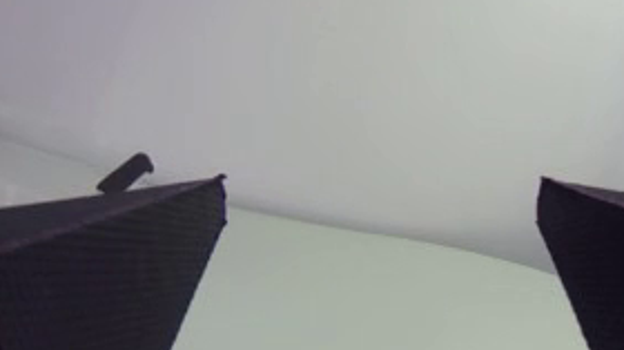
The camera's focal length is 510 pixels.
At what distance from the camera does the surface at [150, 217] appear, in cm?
Looks like 7.9 centimetres.
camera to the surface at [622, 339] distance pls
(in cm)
That's 6.9 centimetres.
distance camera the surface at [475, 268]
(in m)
Close to 0.776 metres.
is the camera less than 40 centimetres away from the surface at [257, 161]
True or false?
false
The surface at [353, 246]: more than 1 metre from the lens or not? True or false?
false
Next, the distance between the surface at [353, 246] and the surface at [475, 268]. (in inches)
Roughly 7.8 inches in a straight line.
